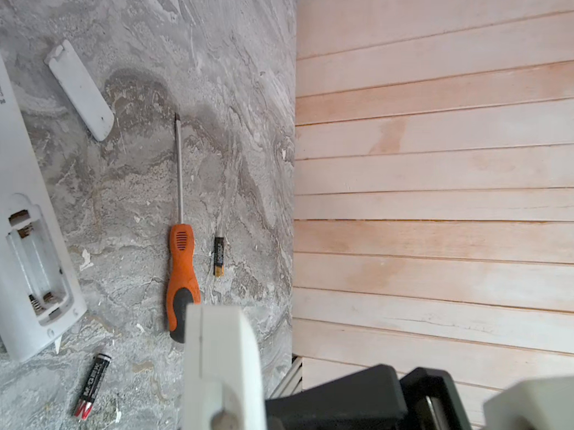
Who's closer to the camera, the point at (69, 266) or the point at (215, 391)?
The point at (215, 391)
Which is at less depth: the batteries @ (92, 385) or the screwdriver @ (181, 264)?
The batteries
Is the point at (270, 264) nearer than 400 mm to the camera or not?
No
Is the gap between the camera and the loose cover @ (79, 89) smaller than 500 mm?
Yes
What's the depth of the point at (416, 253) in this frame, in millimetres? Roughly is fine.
754 mm
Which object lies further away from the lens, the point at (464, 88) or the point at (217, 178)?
The point at (464, 88)
